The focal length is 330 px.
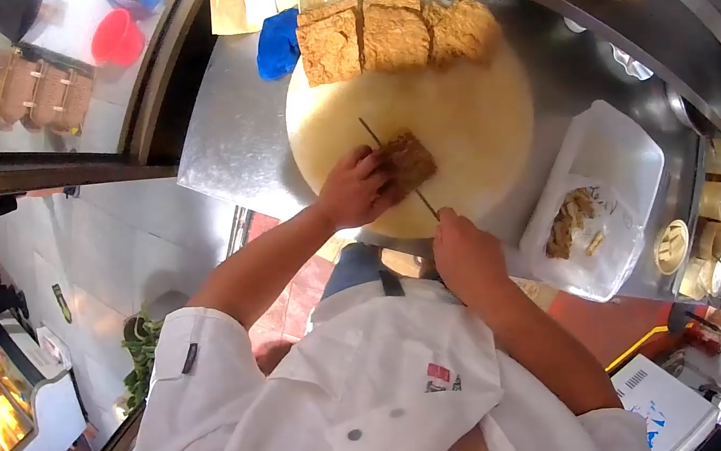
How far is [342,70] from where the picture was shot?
0.511 m

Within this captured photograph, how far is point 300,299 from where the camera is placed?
5.256 feet

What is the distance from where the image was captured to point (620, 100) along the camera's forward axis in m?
0.667

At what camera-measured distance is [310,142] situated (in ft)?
1.861

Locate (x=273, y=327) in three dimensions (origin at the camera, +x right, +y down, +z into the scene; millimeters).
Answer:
(-482, 562, 1693)

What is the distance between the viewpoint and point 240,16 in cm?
55.0

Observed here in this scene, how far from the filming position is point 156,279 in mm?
1574

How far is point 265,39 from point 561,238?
77.3cm

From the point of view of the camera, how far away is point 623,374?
5.082 feet

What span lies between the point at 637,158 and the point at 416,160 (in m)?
0.523

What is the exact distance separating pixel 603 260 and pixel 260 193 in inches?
31.78

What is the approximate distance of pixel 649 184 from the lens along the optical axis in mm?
539

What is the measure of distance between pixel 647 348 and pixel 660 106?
2.112 meters

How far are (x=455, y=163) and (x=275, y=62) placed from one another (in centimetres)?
40.8

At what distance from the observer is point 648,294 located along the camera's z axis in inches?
29.11

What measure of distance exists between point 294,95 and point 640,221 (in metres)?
0.823

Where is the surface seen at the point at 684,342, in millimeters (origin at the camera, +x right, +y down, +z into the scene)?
(2619, 1139, 1595)

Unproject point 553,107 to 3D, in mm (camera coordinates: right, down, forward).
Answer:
(459, -276, 648)
